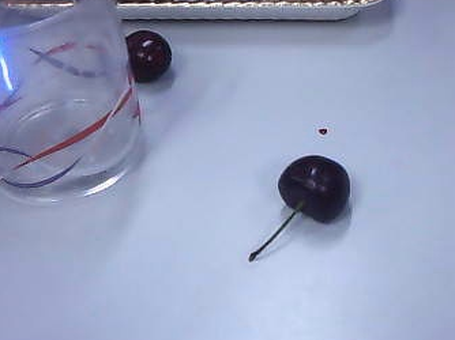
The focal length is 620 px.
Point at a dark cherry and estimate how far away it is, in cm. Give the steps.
Location: (147, 48)
Edges: (146, 30), (154, 79)
Size in the image = sqrt((154 - 146)^2 + (79 - 30)^2) = 50 px
Actual size ≈ 2.7 cm
Distance from the camera = focal length * actual size / size in the image = 620 * 2.7 / 50 = 33.5 cm
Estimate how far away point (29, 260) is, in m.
0.256
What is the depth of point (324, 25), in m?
0.375
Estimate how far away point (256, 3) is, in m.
0.354
